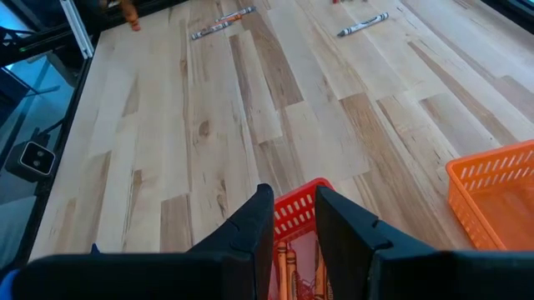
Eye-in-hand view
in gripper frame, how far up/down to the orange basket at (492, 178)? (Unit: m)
Down by 0.059 meters
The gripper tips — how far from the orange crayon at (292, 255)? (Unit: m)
0.182 meters
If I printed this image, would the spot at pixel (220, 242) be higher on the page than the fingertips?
No
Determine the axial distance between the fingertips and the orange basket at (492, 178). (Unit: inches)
5.2 inches
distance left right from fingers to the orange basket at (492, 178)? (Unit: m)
Right by 0.197 meters
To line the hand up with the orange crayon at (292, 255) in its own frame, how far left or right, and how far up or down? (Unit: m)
Right by 0.009 meters, down by 0.137 meters
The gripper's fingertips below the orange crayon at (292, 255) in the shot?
No
